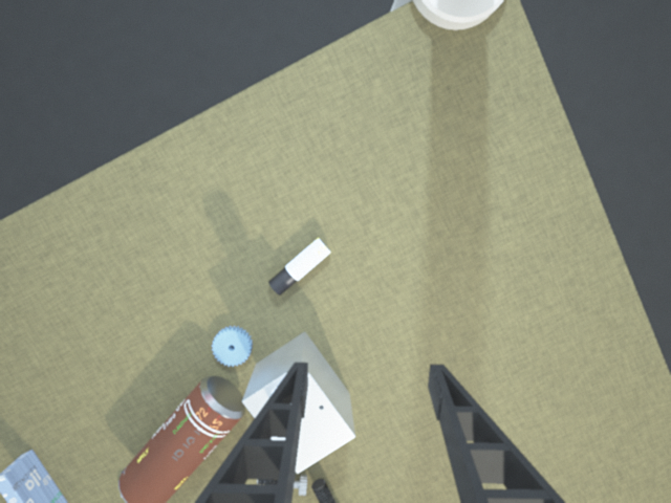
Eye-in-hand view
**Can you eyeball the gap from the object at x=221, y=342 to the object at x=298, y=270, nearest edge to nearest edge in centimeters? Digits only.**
5.3

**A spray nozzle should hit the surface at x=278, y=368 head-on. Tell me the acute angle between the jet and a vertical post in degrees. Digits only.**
90

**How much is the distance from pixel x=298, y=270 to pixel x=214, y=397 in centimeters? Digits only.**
13.9

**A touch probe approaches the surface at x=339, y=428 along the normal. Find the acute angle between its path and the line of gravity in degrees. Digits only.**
1

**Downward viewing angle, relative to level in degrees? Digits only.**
81

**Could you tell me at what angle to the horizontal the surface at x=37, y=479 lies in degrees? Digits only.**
90

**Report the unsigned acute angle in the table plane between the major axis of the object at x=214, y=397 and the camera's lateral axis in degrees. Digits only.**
49

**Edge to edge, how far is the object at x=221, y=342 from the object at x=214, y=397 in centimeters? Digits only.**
1.4

